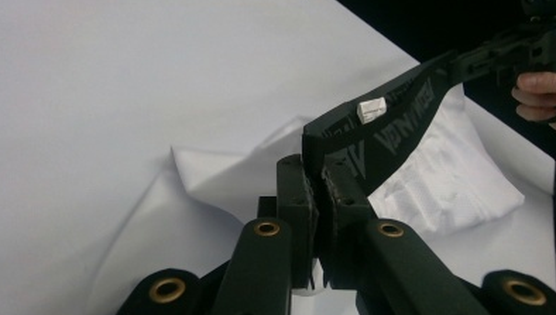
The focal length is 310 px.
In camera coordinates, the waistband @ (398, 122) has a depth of 20.7 cm.
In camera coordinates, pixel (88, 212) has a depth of 16.1 cm.
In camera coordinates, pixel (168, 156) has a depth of 20.4 cm.
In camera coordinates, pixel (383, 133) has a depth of 18.9 cm.
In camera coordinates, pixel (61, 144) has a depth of 18.0 cm.
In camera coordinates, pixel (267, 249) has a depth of 6.6 cm.
